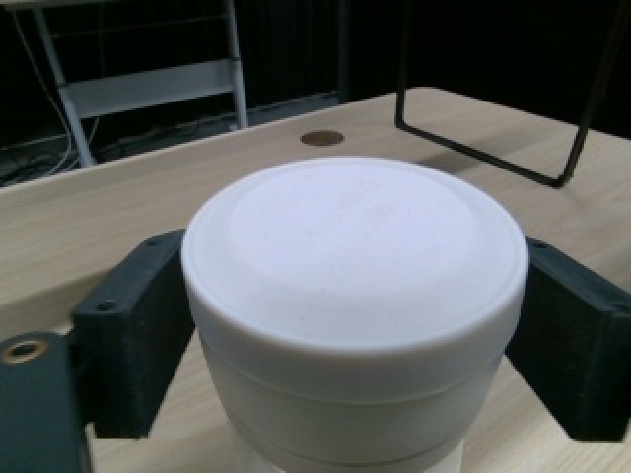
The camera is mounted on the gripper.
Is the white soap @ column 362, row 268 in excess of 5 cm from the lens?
no white soap in view
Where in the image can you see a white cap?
column 353, row 237
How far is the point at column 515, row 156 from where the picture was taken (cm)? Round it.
40 cm
